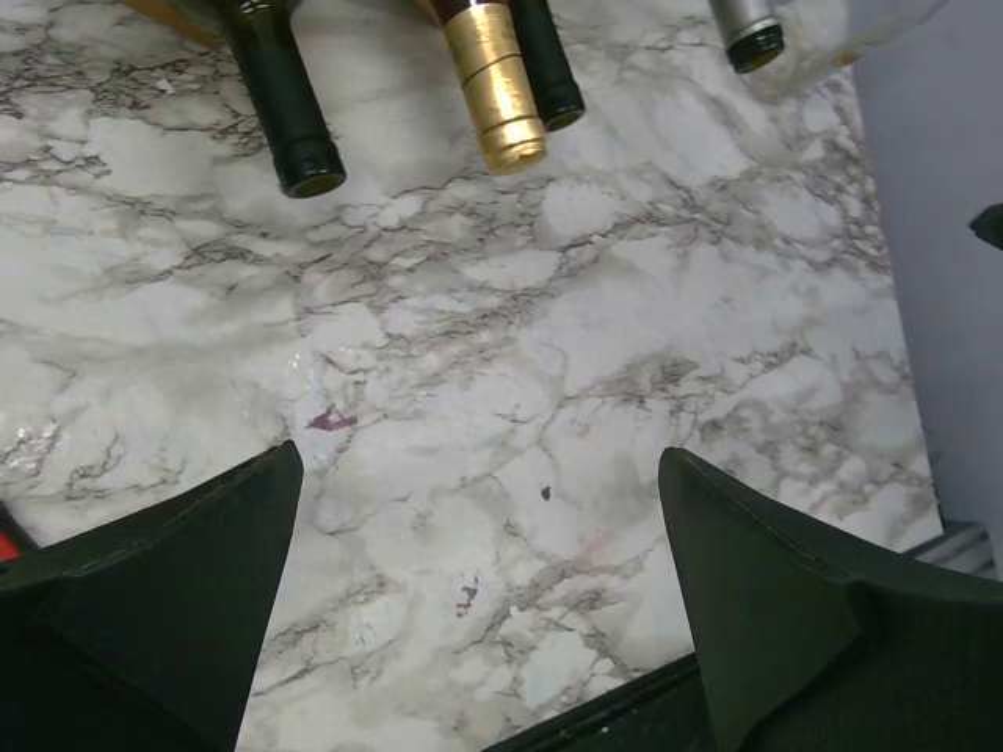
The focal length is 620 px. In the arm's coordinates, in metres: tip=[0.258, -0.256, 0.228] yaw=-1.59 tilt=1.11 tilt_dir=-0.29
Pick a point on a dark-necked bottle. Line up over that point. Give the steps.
Dark-necked bottle: at (549, 69)
Going straight down, the gripper lands at: (308, 474)
Error right in the picture ≈ 0.097 m
Error up in the picture ≈ 0.217 m
Picture right, in the arm's axes = (cos(yaw), sin(yaw)) = (cos(-1.59), sin(-1.59)) = (-0.019, -1.000)
Picture up, in the arm's axes = (-sin(yaw), cos(yaw)) = (1.000, -0.019)
Move = error right × picture right + error up × picture up = 0.097 × (-0.019, -1.000) + 0.217 × (1.000, -0.019) = (0.215, -0.101) m
Target = tip + move = (0.258, -0.256) + (0.215, -0.101) = (0.473, -0.357) m
Distance to move = √(0.215² + (-0.101)²) = 0.238 m
Already lined up (within 0.02 m)? 0.238 ≥ 0.02, so no
